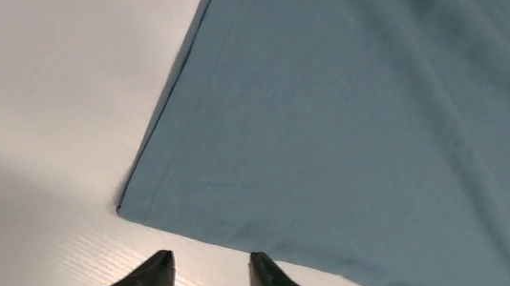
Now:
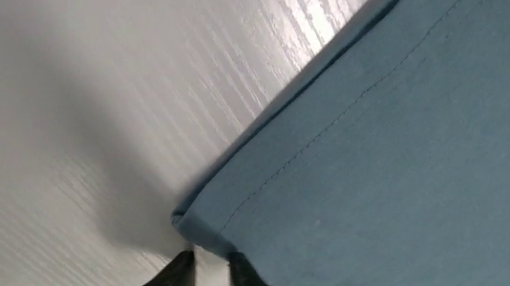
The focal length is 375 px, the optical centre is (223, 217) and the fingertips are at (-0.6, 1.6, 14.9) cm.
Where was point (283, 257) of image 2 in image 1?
[198, 217]
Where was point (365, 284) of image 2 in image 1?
[265, 220]
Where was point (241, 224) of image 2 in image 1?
[160, 202]
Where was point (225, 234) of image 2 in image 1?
[153, 212]
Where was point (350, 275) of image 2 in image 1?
[250, 216]
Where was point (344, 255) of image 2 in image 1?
[238, 204]
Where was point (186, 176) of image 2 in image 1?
[115, 184]
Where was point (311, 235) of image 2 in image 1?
[210, 198]
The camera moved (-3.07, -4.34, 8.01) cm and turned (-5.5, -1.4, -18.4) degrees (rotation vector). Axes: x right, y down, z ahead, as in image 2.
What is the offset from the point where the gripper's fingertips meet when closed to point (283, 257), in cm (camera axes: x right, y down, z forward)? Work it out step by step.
Same point in image 1: (198, 217)
Lens distortion: small
Corrected for the turn = (198, 217) rotated by (5.5, 1.4, 18.4) degrees = (214, 175)
Disparity in y = 175 - 257 = -82 px
Pixels from centre = 175 - 217 = -42 px
Depth = (focal length · move down - pixels from centre · move ahead) / disparity = (375 · (-4.34) - (-42) · 8.01) / (-82) = (-1627.5 - (-336.42)) / (-82) = -1291.08 / (-82) = 15.7 cm
Right of the camera = (x - centre x) · depth / focal length = (283 - 223) · 15.7 / 375 = 2.5 cm
Down from the camera = (y - centre y) · depth / focal length = (257 - 217) · 15.7 / 375 = 1.7 cm
Offset = (right, down, depth) - fingertips = (2.5, 1.7, 15.7) - (-0.6, 1.6, 14.9) = (3.1, 0.1, 0.8) cm
Between the fingers? maybe
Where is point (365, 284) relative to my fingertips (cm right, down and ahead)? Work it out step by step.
Same point in image 1: (265, 220)
Lens distortion: small
Corrected for the turn = (265, 220) rotated by (5.5, 1.4, 18.4) degrees = (277, 199)
Disparity in x = 277 - 365 = -88 px
Pixels from centre = 277 - 223 = 54 px
Depth = (focal length · move right - pixels from centre · move ahead) / disparity = (375 · (-3.07) - 54 · 8.01) / (-88) = (-1151.25 - 432.54) / (-88) = -1583.79 / (-88) = 18.0 cm
Right of the camera = (x - centre x) · depth / focal length = (365 - 223) · 18.0 / 375 = 6.8 cm
Down from the camera = (y - centre y) · depth / focal length = (284 - 217) · 18.0 / 375 = 3.2 cm
Offset = (right, down, depth) - fingertips = (6.8, 3.2, 18.0) - (-0.6, 1.6, 14.9) = (7.4, 1.6, 3.1) cm
Between the fingers? no
